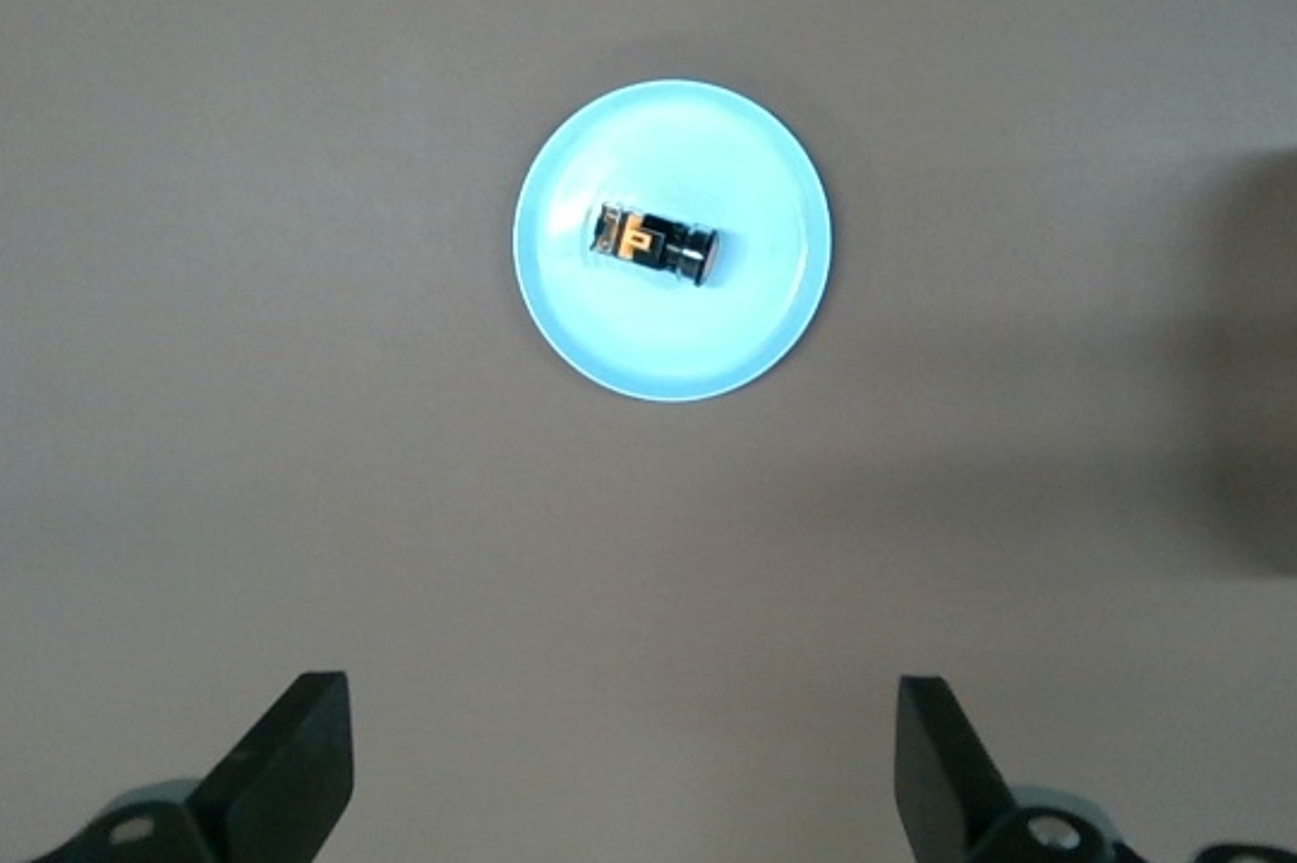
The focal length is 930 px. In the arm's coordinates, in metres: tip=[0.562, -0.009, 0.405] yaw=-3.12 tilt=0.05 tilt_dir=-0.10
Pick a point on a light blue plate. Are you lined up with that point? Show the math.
Light blue plate: pixel (677, 149)
Spot straight below the gripper: (699, 422)
Offset right in the image ≈ -0.009 m
Offset up in the image ≈ 0.164 m
Image right, in the arm's axes = (cos(yaw), sin(yaw)) = (cos(-3.12), sin(-3.12)) = (-1.000, -0.022)
Image up, in the arm's axes = (-sin(yaw), cos(yaw)) = (0.022, -1.000)
Move = offset right · image right + offset up · image up = -0.009 · (-1.000, -0.022) + 0.164 · (0.022, -1.000) = (0.013, -0.164) m
Target = tip + move = (0.562, -0.009) + (0.013, -0.164) = (0.575, -0.173) m
Length of the move = √(0.013² + (-0.164)²) = 0.165 m
Lined up (within 0.02 m)? 0.165 ≥ 0.02, so no
